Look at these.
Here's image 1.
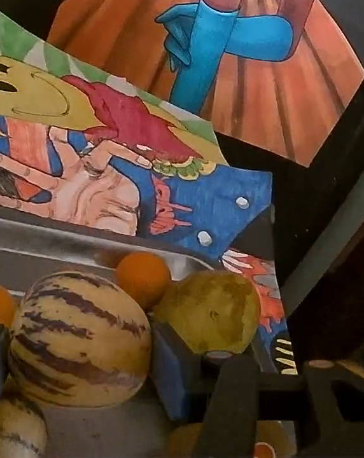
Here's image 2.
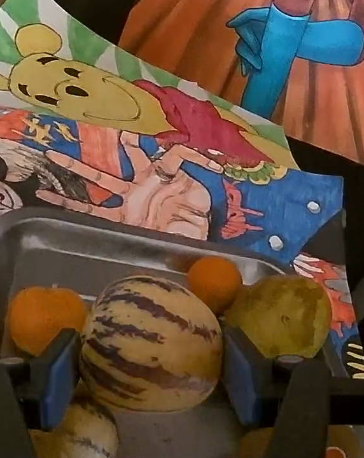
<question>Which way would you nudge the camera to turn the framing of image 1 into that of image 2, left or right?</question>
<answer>left</answer>
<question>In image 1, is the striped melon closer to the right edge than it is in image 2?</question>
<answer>no</answer>
